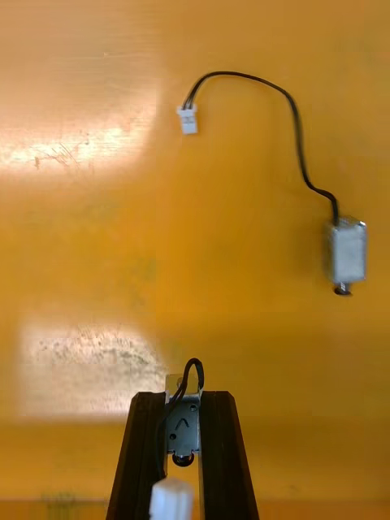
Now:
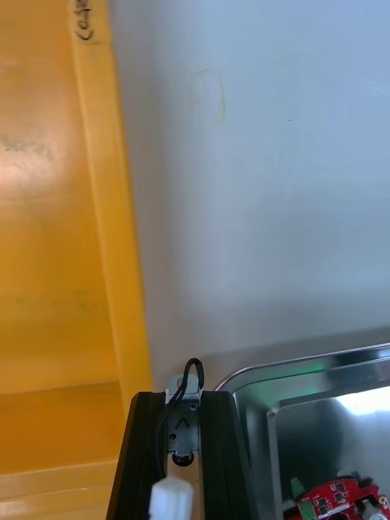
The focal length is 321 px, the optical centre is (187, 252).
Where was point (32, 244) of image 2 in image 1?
out of view
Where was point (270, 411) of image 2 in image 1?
out of view
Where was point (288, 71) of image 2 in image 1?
out of view
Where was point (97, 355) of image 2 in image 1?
out of view
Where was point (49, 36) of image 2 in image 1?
out of view
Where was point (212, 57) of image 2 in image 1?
out of view
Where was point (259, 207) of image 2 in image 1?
out of view
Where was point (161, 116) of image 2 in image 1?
out of view
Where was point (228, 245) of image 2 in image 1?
out of view
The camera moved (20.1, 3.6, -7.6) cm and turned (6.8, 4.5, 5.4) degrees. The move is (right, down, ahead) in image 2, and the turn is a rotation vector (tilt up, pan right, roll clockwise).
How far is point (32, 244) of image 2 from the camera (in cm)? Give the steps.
In image 1: out of view, so can't triangulate
Estimated depth ≈ 20.7 cm
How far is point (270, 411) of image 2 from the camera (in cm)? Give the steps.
In image 1: out of view, so can't triangulate
Estimated depth ≈ 24.8 cm
